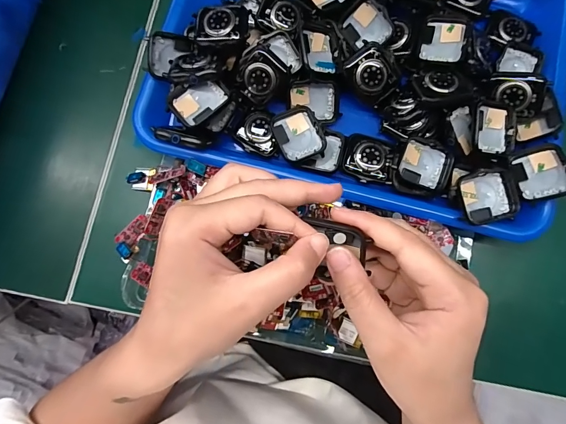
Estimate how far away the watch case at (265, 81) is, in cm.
27.7
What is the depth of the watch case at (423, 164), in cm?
27.8
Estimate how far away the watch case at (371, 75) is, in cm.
28.4
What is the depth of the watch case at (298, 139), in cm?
28.4
